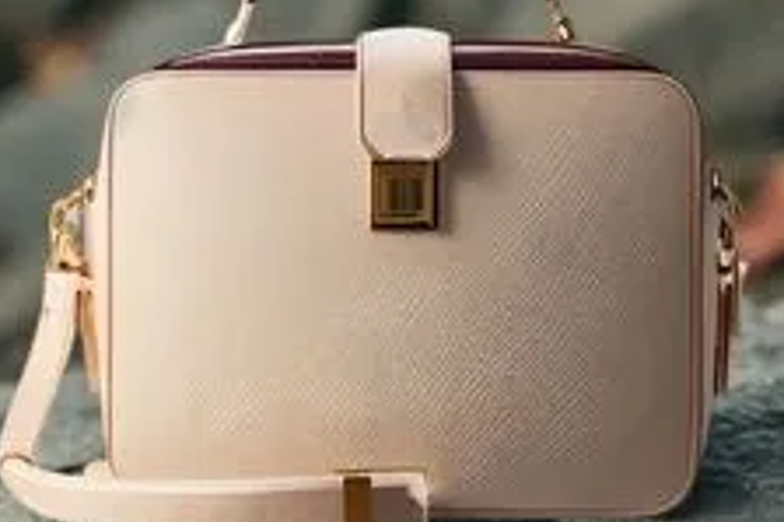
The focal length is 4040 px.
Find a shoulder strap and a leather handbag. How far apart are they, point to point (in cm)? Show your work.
Shoulder strap: at (176, 495), depth: about 124.8 cm
Leather handbag: at (383, 285), depth: about 124.7 cm
Offset across the image: about 9.1 cm
Depth offset = 124.8 - 124.7 = 0.1 cm
Distance = sqrt(offset across the image^2 + depth offset^2) = sqrt(9.1^2 + 0.1^2) = 9.1 cm
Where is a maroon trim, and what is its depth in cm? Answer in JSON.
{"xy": [456, 57], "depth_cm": 125.8}
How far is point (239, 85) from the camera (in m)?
1.246
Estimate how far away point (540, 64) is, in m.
1.256
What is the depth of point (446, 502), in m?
1.263
